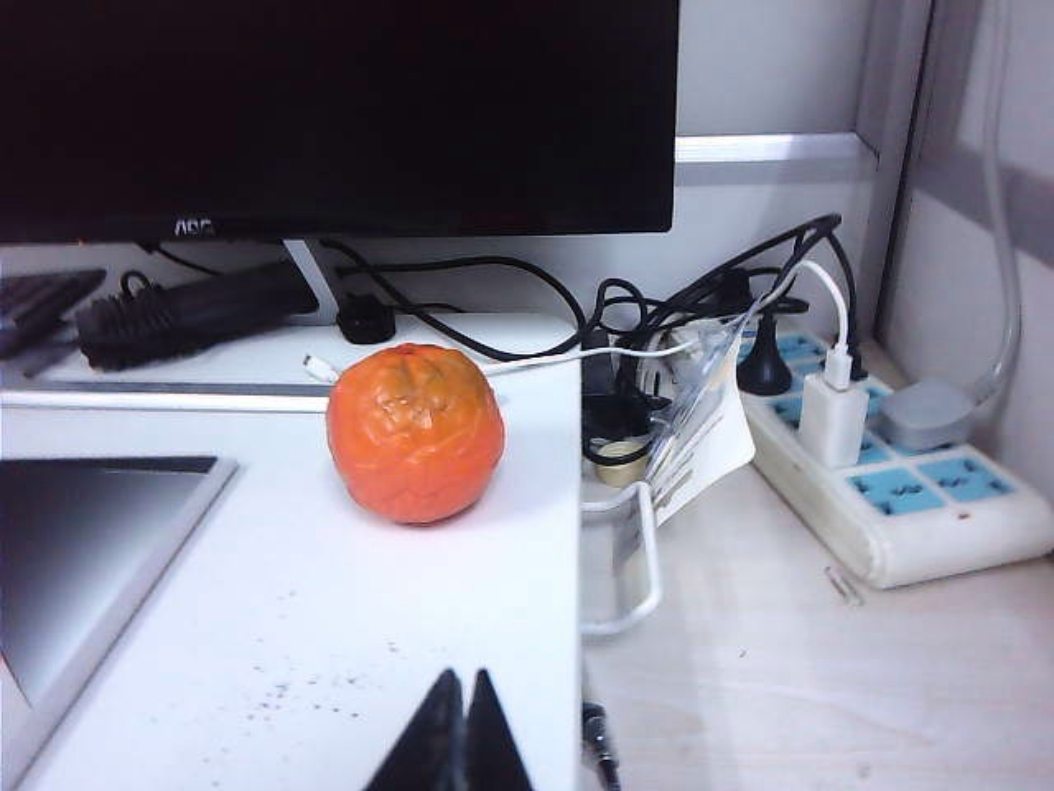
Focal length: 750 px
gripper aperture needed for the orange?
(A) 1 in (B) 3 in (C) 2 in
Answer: B
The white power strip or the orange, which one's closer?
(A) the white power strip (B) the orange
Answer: B
